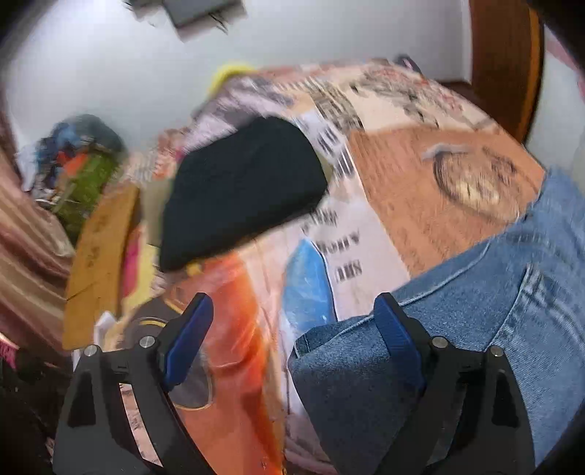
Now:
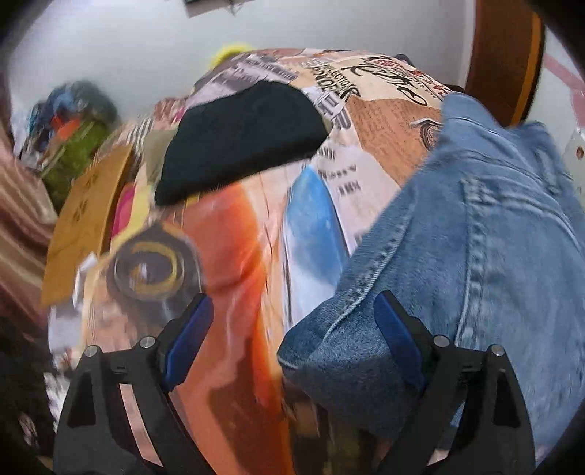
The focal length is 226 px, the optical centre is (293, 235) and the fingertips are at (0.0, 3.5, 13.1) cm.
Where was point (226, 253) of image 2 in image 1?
[227, 337]
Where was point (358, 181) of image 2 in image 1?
[360, 260]
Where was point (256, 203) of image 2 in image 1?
[255, 278]
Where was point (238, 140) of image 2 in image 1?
[234, 197]
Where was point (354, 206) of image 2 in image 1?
[353, 297]
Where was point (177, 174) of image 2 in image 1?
[177, 238]
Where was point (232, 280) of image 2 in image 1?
[235, 363]
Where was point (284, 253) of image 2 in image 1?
[282, 343]
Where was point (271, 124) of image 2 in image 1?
[266, 178]
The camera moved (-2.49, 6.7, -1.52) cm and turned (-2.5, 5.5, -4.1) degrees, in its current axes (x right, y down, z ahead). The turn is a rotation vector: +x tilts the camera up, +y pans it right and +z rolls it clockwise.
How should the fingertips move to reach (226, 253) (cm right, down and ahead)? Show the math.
Match in image 1: (227, 337)
Lens distortion: too large to triangulate
Depth by eye: about 20.9 cm
Right of the camera: about -6.4 cm
Down from the camera: about 1.7 cm
Offset = (right, down, depth) - fingertips = (-6.4, 1.7, 20.9) - (0.0, 3.5, 13.1) = (-6.4, -1.8, 7.8) cm
Between the fingers? no
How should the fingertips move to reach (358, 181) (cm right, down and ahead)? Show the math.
Match in image 1: (360, 260)
Lens distortion: small
With the camera's turn undone = (360, 260) rotated by (2.5, -5.5, 4.1) degrees = (335, 253)
Disparity in y = 253 - 181 = 72 px
Pixels from centre = 253 - 235 = 18 px
Depth = (focal length * move down - pixels from centre * move ahead) / disparity = (226 * 6.7 - 18 * (-1.52)) / 72 = (1514.2 - (-27.36)) / 72 = 1541.56 / 72 = 21.4 cm
Right of the camera: about 6.5 cm
Down from the camera: about -5.5 cm
Offset = (right, down, depth) - fingertips = (6.5, -5.5, 21.4) - (0.0, 3.5, 13.1) = (6.5, -9.0, 8.3) cm
Between the fingers? no
